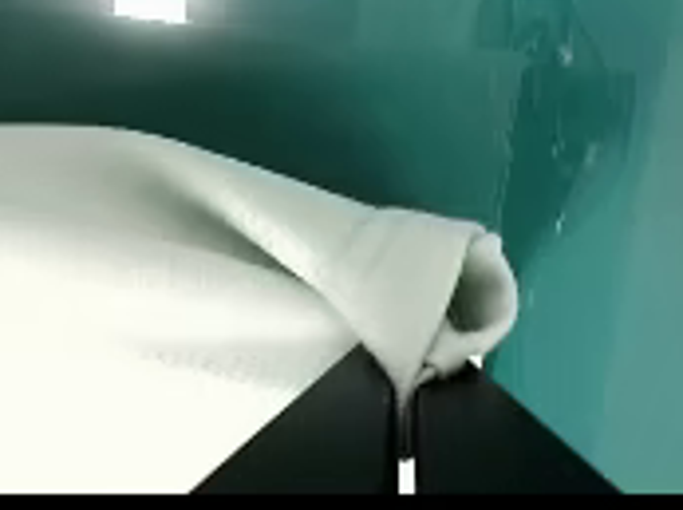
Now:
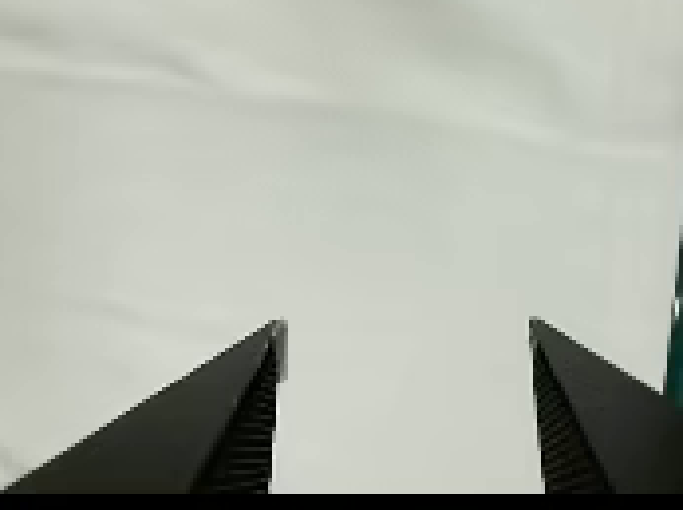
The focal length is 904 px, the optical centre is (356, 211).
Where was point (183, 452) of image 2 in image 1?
on the gripper
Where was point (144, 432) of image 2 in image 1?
on the gripper
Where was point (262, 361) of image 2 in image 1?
on the gripper
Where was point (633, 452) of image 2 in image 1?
on the gripper
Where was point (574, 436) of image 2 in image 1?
on the gripper
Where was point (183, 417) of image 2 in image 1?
on the gripper
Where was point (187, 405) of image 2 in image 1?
on the gripper
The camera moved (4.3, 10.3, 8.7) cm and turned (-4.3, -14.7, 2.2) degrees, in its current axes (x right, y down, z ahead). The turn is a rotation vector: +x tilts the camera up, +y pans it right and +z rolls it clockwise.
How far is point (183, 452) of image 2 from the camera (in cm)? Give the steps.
Same point in image 1: it moves with the camera, so can't triangulate
Depth ≈ 11.5 cm
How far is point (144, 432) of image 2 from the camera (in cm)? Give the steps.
Same point in image 1: it moves with the camera, so can't triangulate
Depth ≈ 12.0 cm
